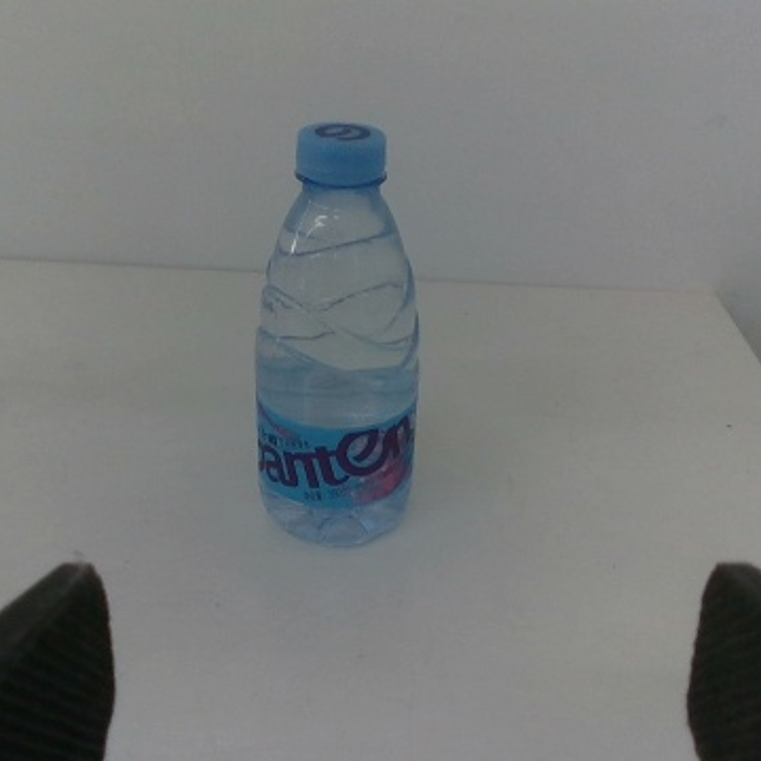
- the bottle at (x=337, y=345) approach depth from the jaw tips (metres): 0.227
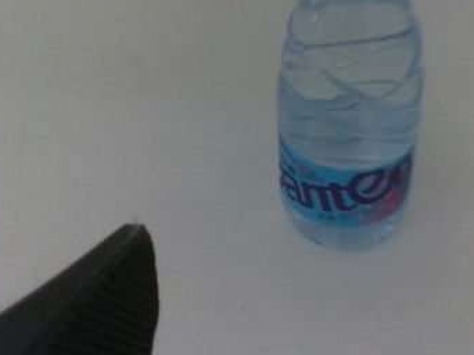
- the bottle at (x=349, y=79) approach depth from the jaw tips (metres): 0.128
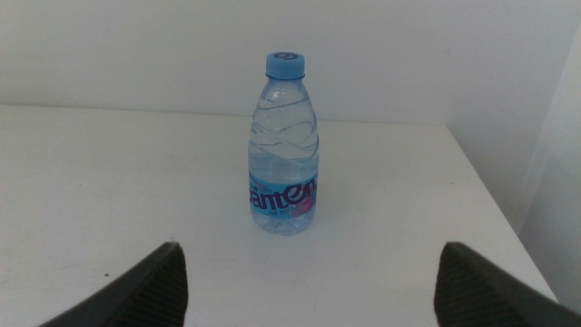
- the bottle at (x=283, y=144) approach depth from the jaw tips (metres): 0.226
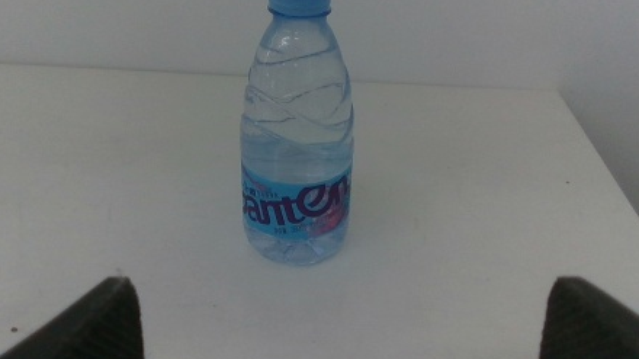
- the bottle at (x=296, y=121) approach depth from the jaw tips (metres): 0.226
